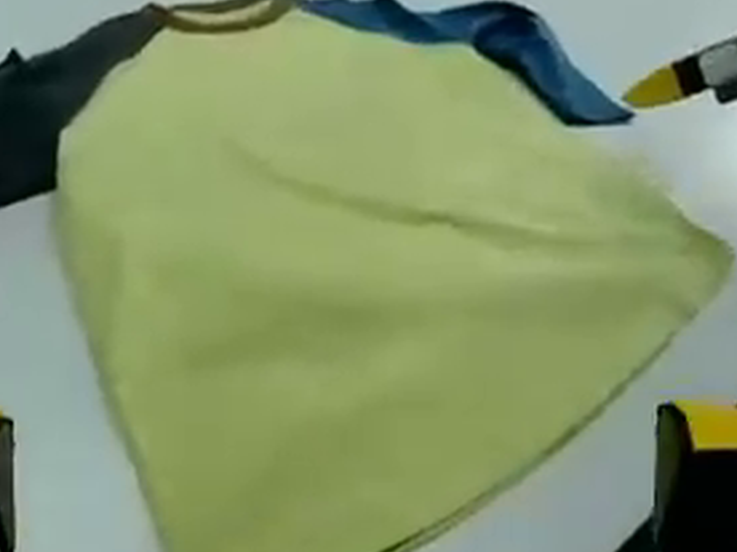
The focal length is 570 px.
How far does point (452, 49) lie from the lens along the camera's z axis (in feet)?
1.44

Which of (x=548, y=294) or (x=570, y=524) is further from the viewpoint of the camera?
(x=548, y=294)

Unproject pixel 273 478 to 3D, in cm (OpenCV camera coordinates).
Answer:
(-3.3, 7.6, 19.8)

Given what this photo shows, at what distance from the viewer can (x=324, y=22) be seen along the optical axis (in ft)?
1.44

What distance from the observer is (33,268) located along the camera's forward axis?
0.24 meters

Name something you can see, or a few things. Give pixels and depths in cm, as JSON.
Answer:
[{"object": "brownish collar", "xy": [225, 9], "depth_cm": 42.9}]

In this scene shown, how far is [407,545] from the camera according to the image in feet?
0.63

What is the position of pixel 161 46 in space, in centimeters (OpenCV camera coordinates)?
(-15.2, -16.5, 37.1)

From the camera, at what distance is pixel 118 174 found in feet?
0.91

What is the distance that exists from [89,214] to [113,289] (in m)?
0.05

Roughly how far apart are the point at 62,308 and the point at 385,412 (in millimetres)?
147

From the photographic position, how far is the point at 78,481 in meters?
0.18

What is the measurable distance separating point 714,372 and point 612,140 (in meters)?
0.22

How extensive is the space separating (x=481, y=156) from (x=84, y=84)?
0.870 feet

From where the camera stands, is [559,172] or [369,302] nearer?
[369,302]

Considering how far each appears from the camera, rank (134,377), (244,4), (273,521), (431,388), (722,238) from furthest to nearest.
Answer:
(244,4)
(722,238)
(431,388)
(134,377)
(273,521)

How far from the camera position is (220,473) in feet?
0.64

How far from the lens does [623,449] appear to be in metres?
0.23
